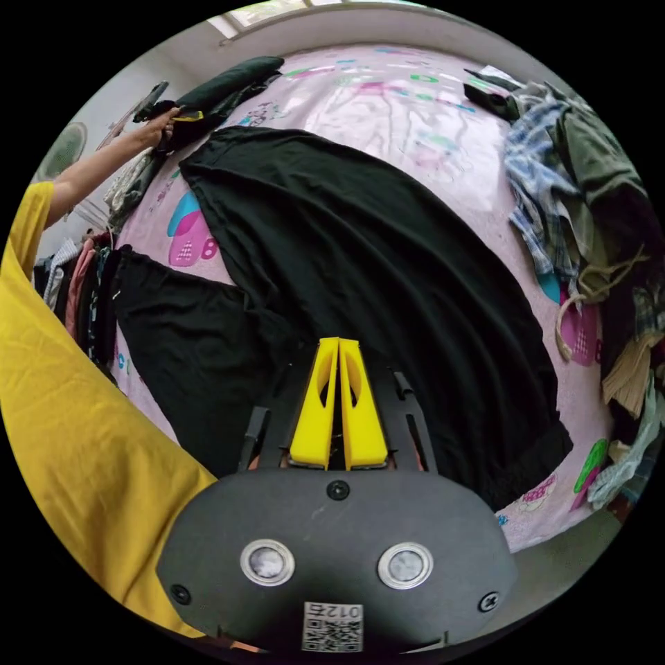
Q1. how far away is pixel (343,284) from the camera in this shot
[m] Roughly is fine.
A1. 0.17m

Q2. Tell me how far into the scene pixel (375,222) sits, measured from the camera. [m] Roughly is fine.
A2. 0.16m

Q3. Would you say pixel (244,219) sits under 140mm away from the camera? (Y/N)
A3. N

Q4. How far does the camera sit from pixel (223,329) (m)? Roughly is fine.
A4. 0.19m

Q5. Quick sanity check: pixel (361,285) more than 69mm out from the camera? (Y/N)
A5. Y

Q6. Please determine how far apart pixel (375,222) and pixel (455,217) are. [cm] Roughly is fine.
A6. 8cm

